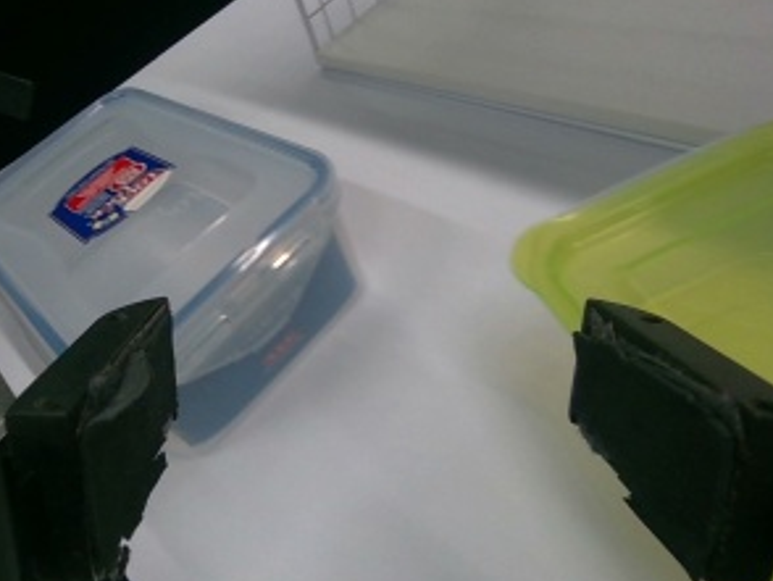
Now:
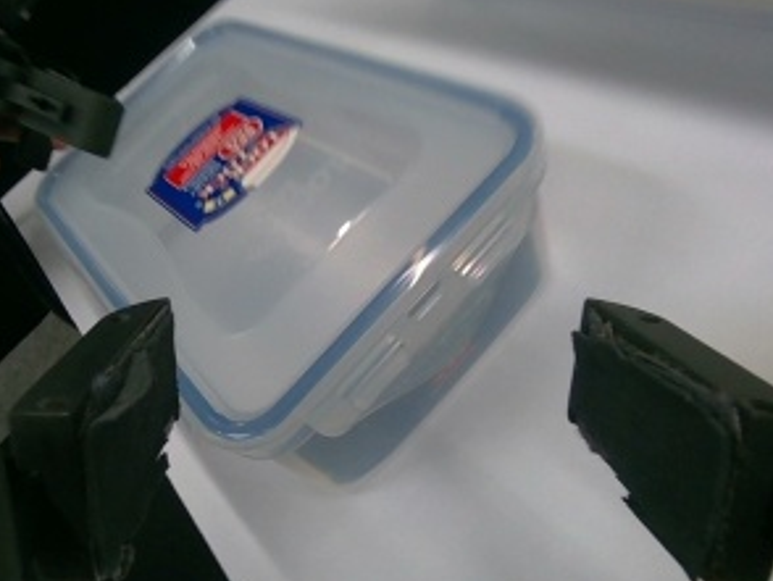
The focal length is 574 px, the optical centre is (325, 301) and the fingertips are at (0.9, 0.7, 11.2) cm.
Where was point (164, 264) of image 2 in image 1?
[58, 269]
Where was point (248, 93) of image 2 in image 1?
[137, 143]
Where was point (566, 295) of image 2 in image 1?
[378, 302]
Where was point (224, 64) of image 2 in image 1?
[122, 121]
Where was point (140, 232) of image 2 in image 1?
[40, 246]
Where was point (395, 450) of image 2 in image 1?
[237, 419]
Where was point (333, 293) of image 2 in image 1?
[183, 286]
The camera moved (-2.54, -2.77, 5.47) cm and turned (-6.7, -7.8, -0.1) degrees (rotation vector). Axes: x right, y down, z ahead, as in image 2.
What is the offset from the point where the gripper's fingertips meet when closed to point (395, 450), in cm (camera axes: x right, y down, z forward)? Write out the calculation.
Match in image 1: (237, 419)
Lens distortion: small
With the camera's turn undone = (237, 419) rotated by (6.7, 7.8, 0.1) degrees = (317, 349)
Parallax in y = 349 − 450 = -101 px
Pixels from centre = 349 − 301 = 48 px
Depth = (focal length × move down − pixels from centre × move ahead) ÷ parallax = (574 × (-2.77) − 48 × 5.47) ÷ (-101) = (-1589.98 − 262.56) ÷ (-101) = -1852.54 ÷ (-101) = 18.3 cm
Right of the camera = (x − centre x) × depth ÷ focal length = (395 − 325) × 18.3 ÷ 574 = 2.2 cm
Down from the camera = (y − centre y) × depth ÷ focal length = (450 − 301) × 18.3 ÷ 574 = 4.8 cm
From the fingertips = (right, down, depth) − fingertips = (2.2, 4.8, 18.3) − (0.9, 0.7, 11.2) = (1.3, 4.1, 7.1) cm
Between the fingers? no
